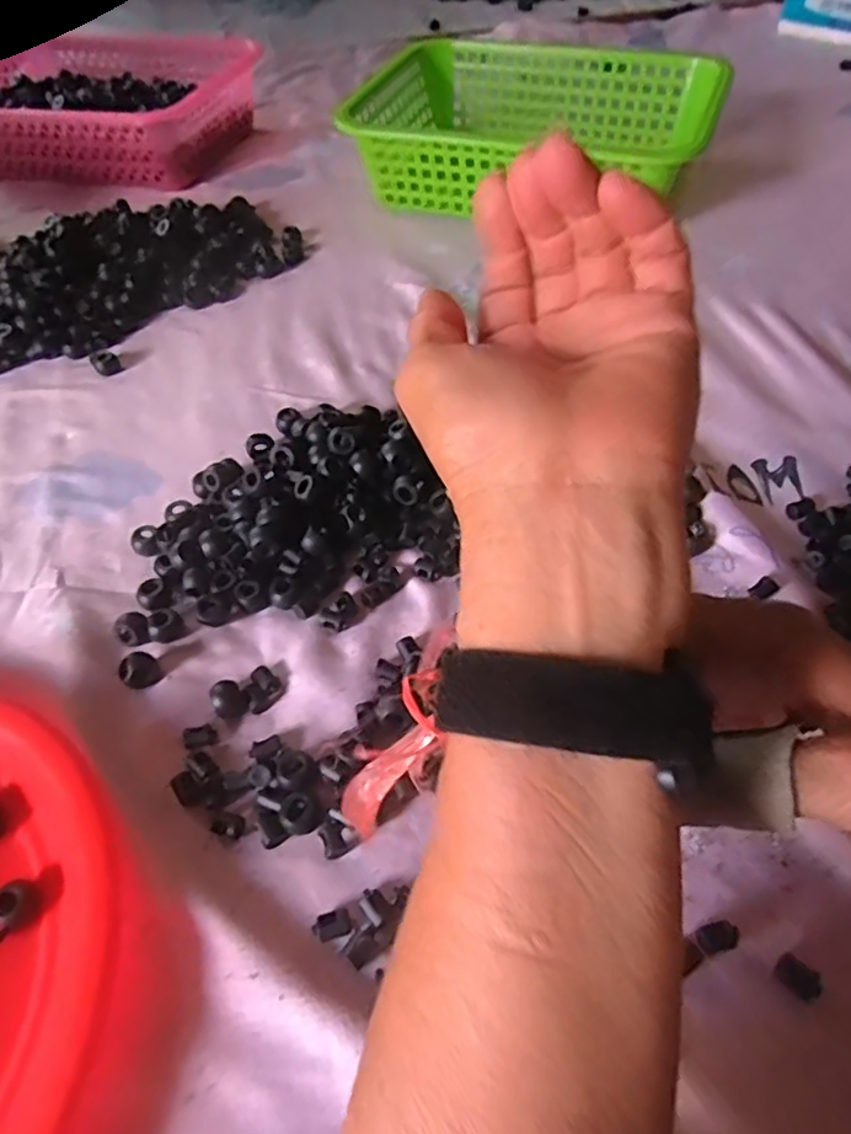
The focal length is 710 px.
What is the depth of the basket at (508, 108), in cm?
63.2
